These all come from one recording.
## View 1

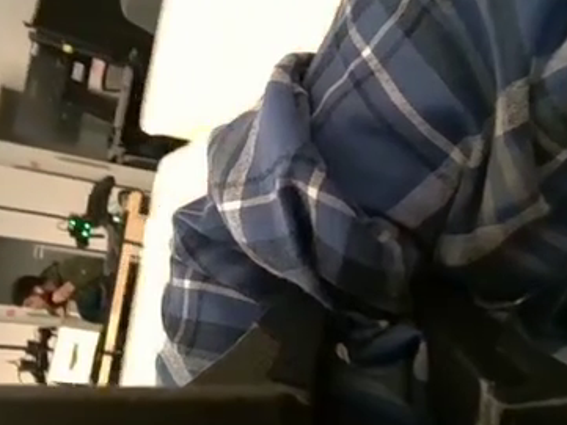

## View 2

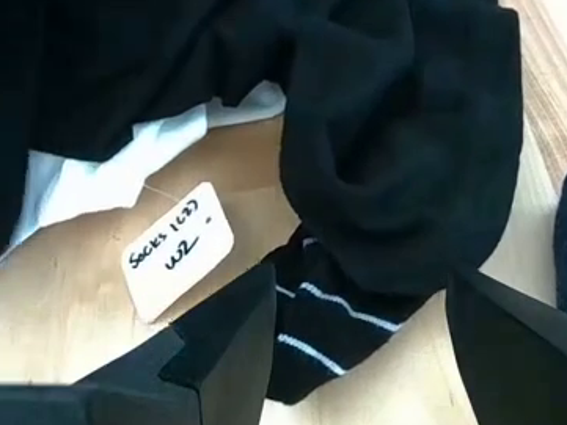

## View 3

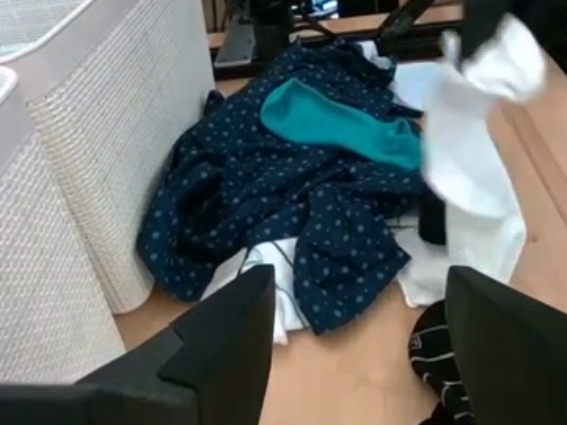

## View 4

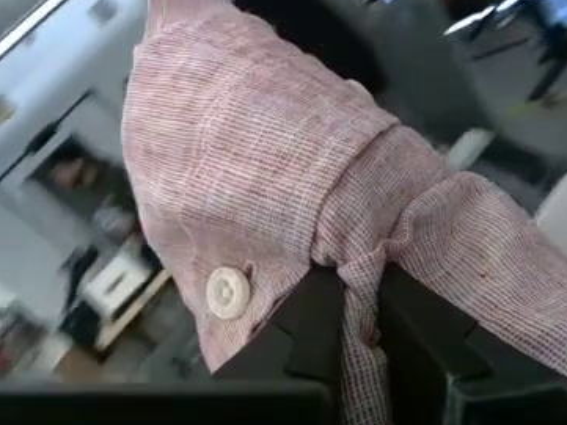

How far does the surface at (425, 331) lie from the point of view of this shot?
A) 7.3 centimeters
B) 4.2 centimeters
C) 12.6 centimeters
A
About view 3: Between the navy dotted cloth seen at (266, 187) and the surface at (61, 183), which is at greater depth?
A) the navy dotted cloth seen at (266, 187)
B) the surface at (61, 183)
A
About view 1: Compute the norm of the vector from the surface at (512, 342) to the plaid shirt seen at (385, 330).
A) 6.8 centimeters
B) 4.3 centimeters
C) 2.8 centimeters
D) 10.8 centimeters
C
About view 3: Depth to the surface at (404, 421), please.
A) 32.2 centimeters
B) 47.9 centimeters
A
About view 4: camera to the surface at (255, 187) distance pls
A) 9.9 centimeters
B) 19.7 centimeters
A
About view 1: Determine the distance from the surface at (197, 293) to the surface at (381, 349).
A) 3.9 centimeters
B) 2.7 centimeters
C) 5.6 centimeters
A
